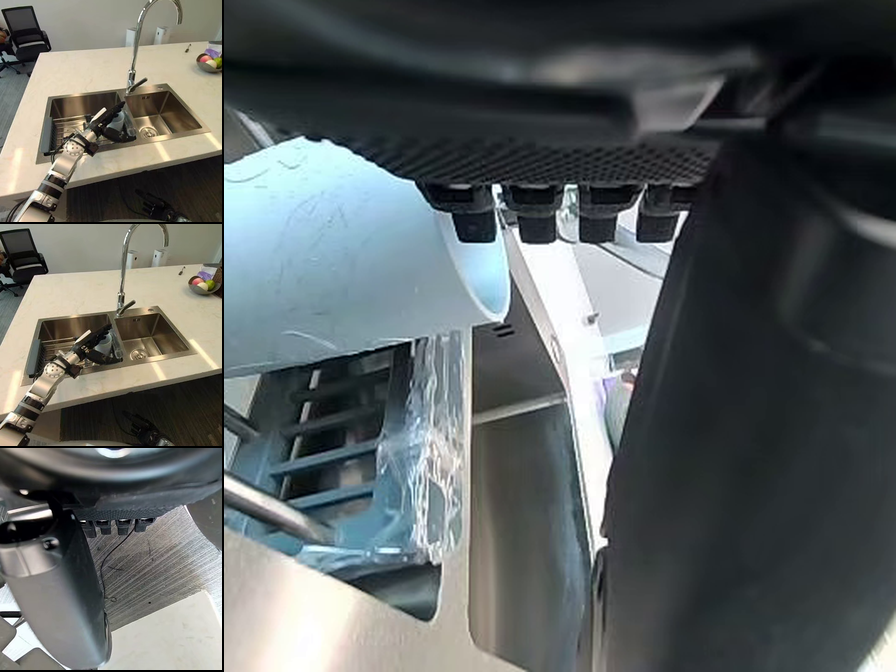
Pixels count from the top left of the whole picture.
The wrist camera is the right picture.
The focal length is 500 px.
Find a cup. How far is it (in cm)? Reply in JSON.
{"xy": [285, 281], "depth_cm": 14.9}
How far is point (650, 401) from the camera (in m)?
0.067
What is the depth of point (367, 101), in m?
0.051
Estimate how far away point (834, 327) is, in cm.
4.8
